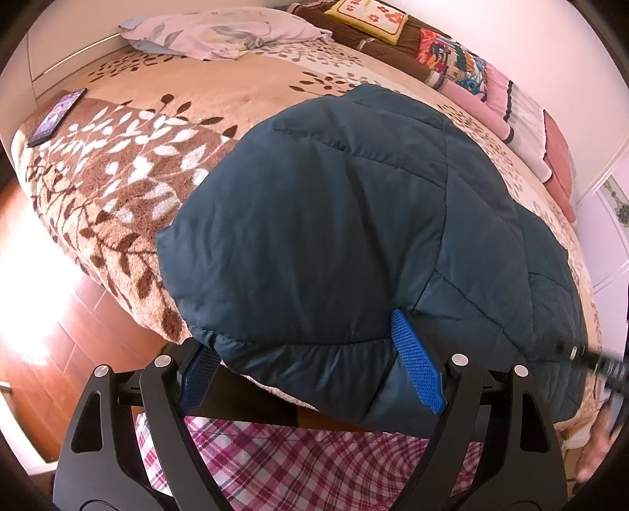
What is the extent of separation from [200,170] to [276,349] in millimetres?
175

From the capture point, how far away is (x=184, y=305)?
79 mm

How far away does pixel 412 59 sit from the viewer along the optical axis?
0.669 meters

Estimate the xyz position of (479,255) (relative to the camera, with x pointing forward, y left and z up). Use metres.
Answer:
(0.114, -0.097, -0.002)

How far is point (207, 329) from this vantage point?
0.251 feet

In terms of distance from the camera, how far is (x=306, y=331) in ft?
0.277

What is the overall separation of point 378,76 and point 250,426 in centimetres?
74.9

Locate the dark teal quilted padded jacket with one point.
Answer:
[354, 220]

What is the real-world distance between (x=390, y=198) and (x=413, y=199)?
0.015 meters

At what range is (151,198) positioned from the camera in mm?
166

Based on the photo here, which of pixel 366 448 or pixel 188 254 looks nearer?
pixel 188 254

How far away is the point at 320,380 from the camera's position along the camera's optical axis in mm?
86

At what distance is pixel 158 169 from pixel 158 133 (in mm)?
61

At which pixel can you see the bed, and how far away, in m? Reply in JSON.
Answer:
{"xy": [130, 157], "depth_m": 0.176}

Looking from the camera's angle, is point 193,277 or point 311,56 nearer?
point 193,277

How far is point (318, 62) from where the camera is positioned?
436 millimetres

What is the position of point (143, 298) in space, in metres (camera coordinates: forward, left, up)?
(0.140, 0.120, -0.034)

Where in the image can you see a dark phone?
[59,116]

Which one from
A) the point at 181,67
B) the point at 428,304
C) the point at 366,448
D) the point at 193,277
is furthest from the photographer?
the point at 181,67

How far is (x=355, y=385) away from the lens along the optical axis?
8.9 centimetres
